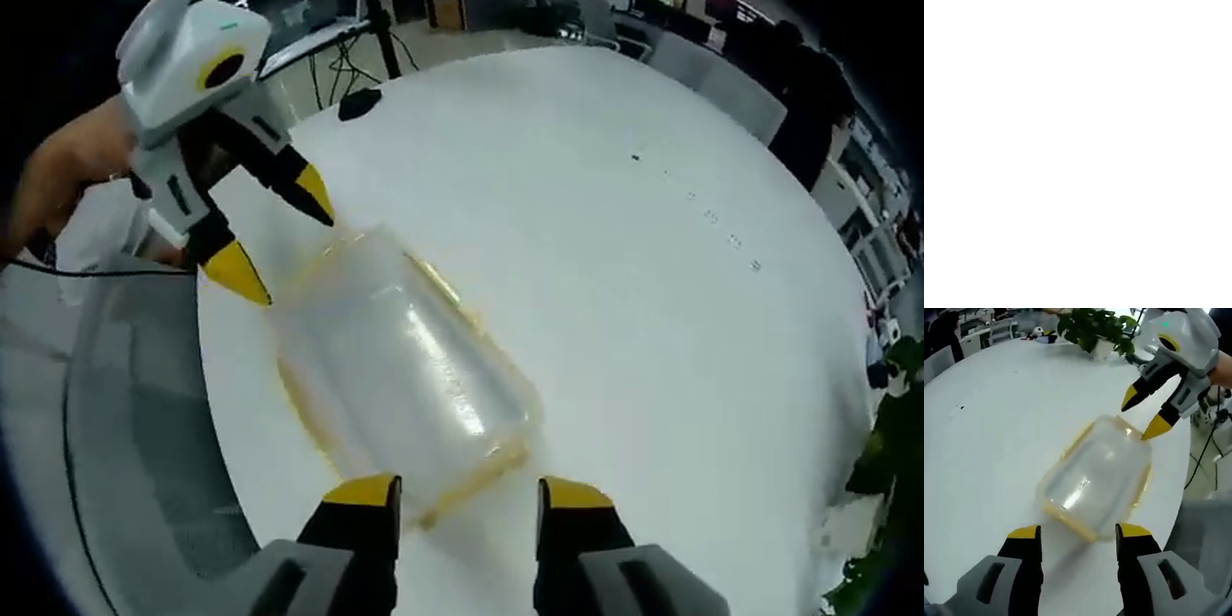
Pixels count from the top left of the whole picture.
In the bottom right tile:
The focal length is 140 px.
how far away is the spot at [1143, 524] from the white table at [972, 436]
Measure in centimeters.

38.5

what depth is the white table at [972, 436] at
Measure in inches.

8.8

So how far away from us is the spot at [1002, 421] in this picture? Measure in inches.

10.0

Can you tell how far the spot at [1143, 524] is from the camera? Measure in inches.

8.4

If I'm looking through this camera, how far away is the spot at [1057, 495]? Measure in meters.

0.211

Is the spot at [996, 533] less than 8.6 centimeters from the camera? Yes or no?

No.

